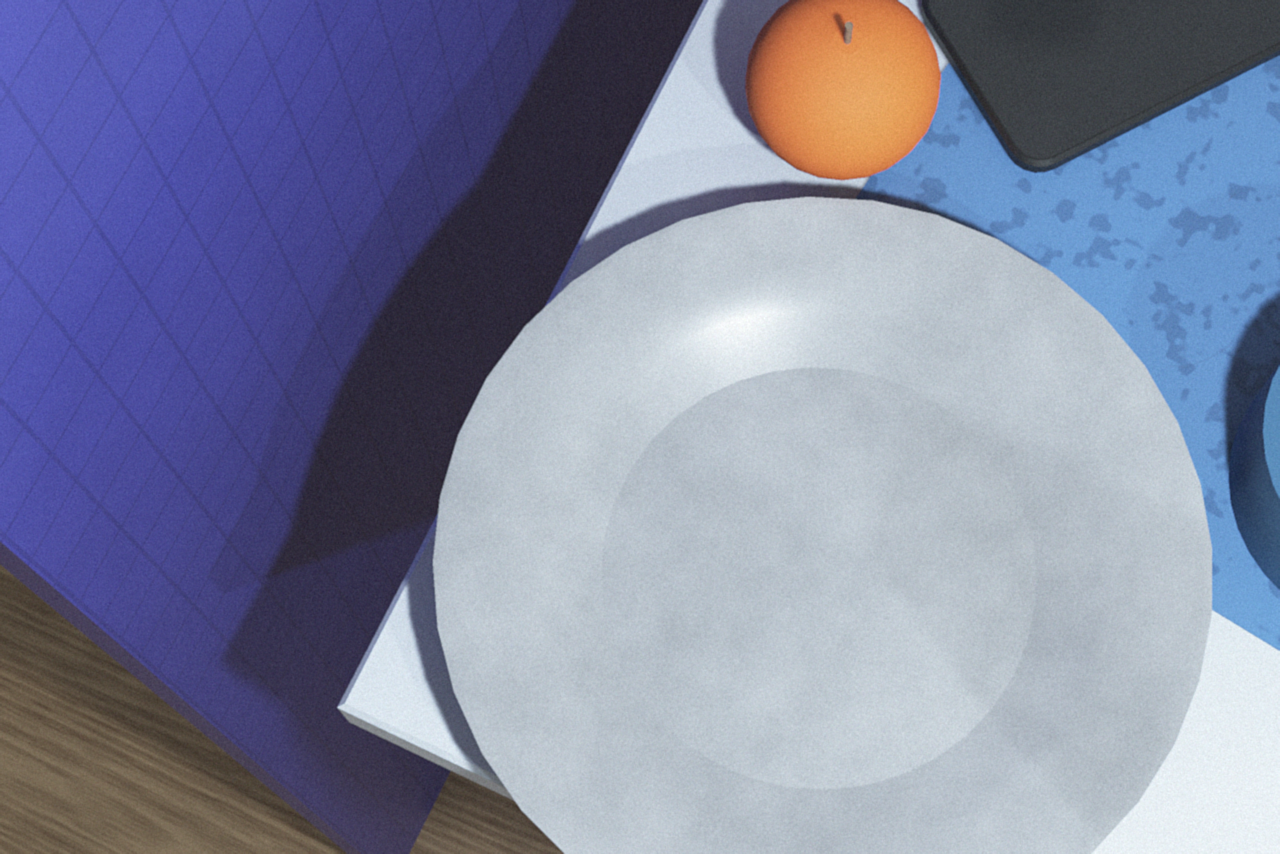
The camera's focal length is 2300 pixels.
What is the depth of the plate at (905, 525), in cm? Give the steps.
Real size ≈ 23.1 cm
Endpoints: (437, 525), (1207, 525)
Size in the image = 1207 - 437 = 770 px
Depth = focal length · real size / size in the image = 2300 · 23.1 / 770 = 69.0 cm
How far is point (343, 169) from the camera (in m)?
0.74
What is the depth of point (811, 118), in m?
0.71
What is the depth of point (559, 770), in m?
0.68
